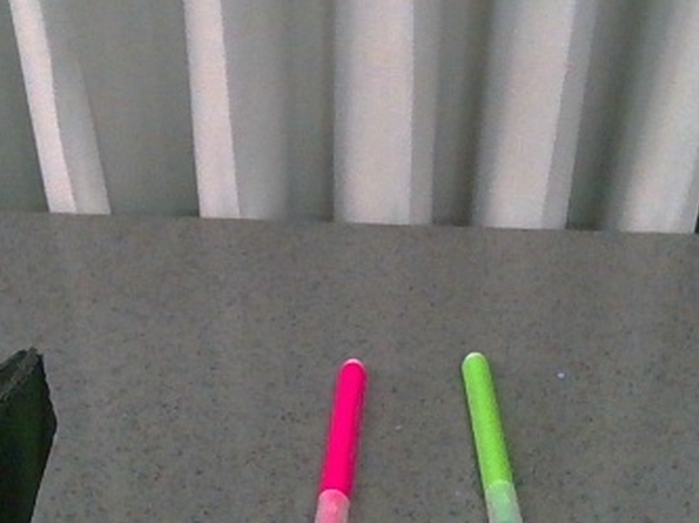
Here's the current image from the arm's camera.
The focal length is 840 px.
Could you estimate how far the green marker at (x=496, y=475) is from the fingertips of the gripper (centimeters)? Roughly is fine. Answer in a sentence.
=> The gap from the gripper tips to the green marker at (x=496, y=475) is around 35 centimeters.
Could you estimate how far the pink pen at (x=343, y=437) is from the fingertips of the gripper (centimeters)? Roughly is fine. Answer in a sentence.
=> The gap from the gripper tips to the pink pen at (x=343, y=437) is around 36 centimeters.
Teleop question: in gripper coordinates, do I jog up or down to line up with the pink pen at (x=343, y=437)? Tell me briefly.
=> Move the gripper down.
